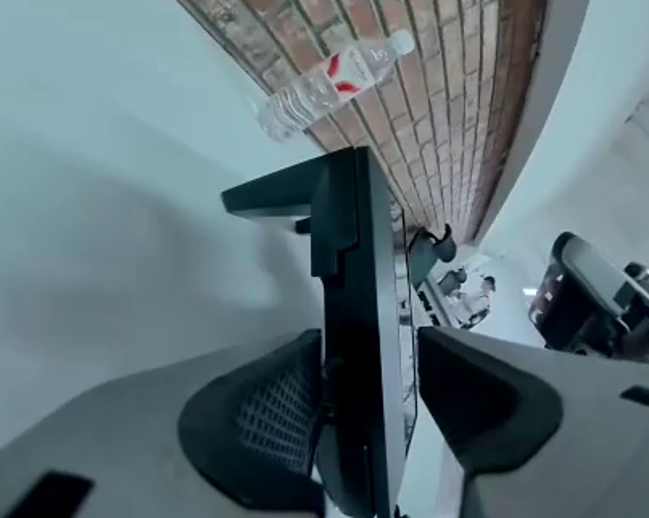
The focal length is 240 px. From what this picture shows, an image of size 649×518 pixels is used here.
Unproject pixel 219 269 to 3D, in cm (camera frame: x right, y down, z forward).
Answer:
(-6.0, 0.7, 14.0)

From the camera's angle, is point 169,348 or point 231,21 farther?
point 231,21

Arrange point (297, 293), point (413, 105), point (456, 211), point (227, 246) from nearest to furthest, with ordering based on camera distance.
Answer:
point (227, 246) < point (297, 293) < point (413, 105) < point (456, 211)

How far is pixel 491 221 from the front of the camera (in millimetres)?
1610

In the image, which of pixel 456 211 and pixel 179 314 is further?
pixel 456 211

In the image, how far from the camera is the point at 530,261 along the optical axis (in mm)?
2662

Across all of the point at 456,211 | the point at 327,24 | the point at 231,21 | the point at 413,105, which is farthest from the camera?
the point at 456,211

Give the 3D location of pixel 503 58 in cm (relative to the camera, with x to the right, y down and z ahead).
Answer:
(46.7, -52.5, 40.0)

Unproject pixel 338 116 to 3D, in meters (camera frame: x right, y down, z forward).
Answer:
(0.025, -0.313, 0.479)

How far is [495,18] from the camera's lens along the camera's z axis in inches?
11.45

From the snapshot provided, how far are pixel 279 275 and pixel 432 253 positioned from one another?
141.7cm

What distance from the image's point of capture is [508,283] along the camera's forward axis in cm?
294.3

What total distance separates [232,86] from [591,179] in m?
3.18

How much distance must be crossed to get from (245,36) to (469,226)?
2.26m

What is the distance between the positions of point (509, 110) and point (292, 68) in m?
0.80

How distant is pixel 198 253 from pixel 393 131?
60.8 centimetres

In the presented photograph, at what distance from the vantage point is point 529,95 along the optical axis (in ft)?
1.66

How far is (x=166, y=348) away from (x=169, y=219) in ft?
0.22

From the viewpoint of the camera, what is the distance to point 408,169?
2.544 feet

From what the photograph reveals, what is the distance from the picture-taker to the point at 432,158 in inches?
29.78

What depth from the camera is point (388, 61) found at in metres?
0.24

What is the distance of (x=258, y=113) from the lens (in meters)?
0.29
